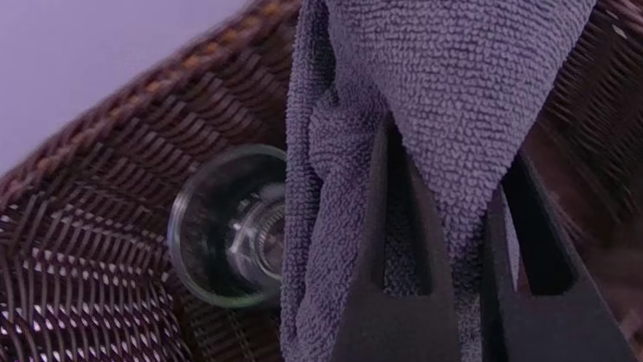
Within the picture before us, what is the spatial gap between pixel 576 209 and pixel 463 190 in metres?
0.188

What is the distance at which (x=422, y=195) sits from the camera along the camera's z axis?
0.099m

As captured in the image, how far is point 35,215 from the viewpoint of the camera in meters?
0.274

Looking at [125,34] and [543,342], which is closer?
[543,342]

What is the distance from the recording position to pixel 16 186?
0.862 feet

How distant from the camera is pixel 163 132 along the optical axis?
26.9cm

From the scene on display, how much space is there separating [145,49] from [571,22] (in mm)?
193

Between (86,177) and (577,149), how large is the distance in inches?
9.24

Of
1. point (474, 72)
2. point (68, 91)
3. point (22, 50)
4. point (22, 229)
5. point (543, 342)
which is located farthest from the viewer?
point (22, 229)

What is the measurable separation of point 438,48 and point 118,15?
17.0cm

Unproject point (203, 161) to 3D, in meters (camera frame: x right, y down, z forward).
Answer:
(-0.058, -0.010, 0.293)

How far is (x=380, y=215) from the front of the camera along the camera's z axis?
95mm

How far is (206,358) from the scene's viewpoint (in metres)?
0.311

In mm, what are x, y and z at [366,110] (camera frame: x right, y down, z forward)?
(10, -15, 119)

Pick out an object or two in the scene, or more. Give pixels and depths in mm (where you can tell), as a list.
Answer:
- clear glass cup (229,223)
- grey cloth (454,3): 93 mm

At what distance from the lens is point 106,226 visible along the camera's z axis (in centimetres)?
30.0

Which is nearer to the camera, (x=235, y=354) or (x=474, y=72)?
(x=474, y=72)

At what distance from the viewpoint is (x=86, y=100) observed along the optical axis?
25.8 centimetres
